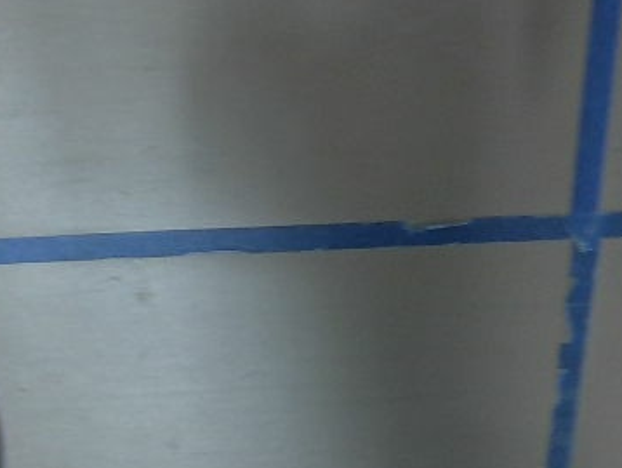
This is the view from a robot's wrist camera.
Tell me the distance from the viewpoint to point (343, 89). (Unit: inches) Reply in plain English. Point (343, 89) has a depth from the camera of 10.6in.
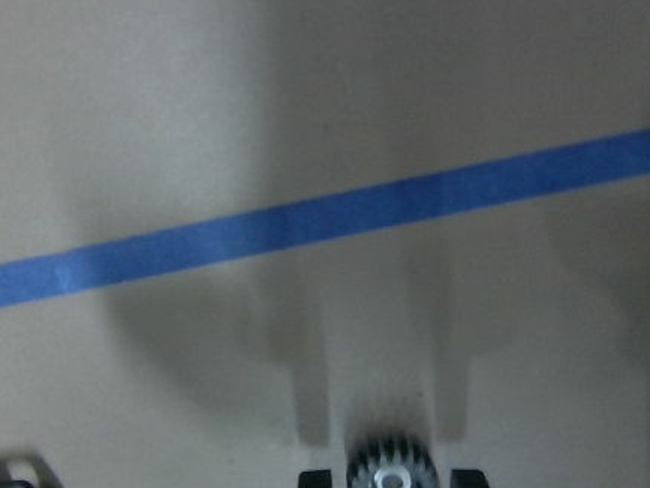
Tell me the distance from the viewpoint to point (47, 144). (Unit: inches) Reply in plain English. Point (47, 144) has a depth from the camera of 5.7in.
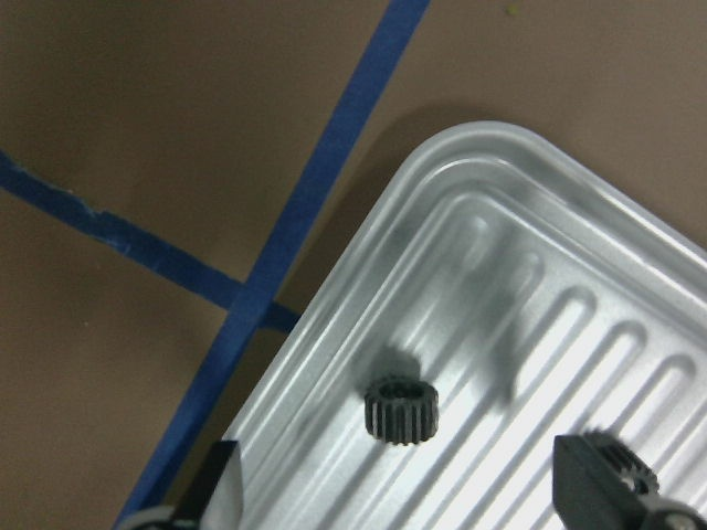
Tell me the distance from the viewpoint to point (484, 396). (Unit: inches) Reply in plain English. Point (484, 396) has a depth from the camera of 6.4in.
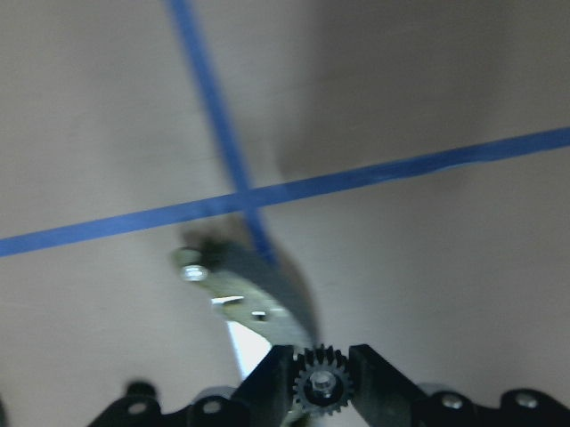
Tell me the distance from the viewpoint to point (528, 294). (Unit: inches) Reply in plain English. Point (528, 294) has a depth from the camera of 9.2in.
